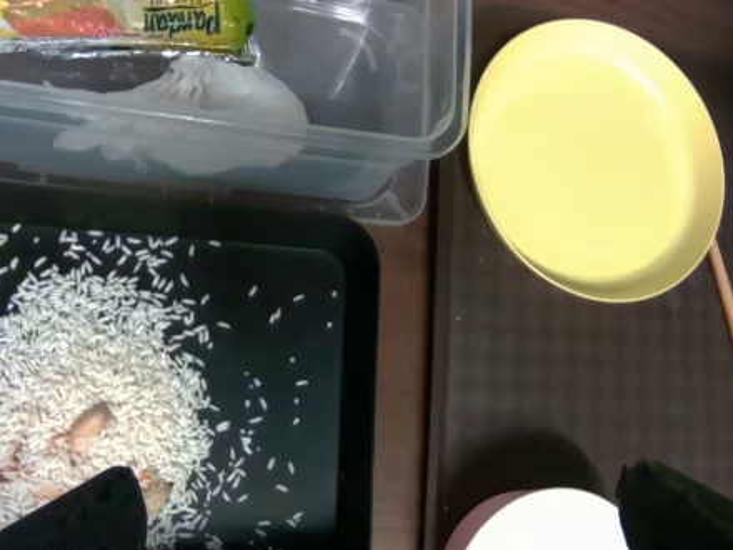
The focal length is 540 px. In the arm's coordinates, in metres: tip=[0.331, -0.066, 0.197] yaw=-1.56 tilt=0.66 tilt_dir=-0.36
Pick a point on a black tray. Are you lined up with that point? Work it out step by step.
Black tray: pixel (297, 252)
Where the gripper would land if it went straight down: (272, 419)
Error right in the picture ~ 0.011 m
Error up in the picture ~ 0.092 m
Picture right, in the arm's axes = (cos(yaw), sin(yaw)) = (cos(-1.56), sin(-1.56)) = (0.011, -1.000)
Picture up, in the arm's axes = (-sin(yaw), cos(yaw)) = (1.000, 0.011)
Move = error right * picture right + error up * picture up = 0.011 * (0.011, -1.000) + 0.092 * (1.000, 0.011) = (0.092, -0.010) m
New position = tip + move = (0.331, -0.066) + (0.092, -0.010) = (0.423, -0.076) m
Distance to move = sqrt(0.092**2 + (-0.010)**2) = 0.093 m
Lined up (within 0.02 m)? 0.093 >= 0.02, so no
